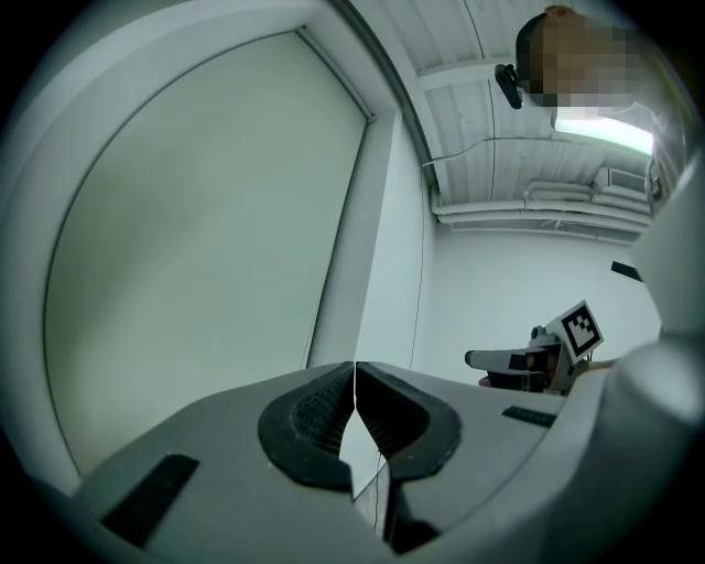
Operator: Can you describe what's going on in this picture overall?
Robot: This is a fisheye view from a gripper inside a white room, with its dark jaws at the bottom and a large pale panel in a frame on the left. A person with a blurred face leans in at the upper right, beneath a white ceiling with a bright light and pipes. Another device bearing a black-and-white square marker is visible at the lower right.
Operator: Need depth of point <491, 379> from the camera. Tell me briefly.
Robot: Roughly 188 millimetres.
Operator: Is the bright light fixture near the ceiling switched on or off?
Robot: It is switched on.
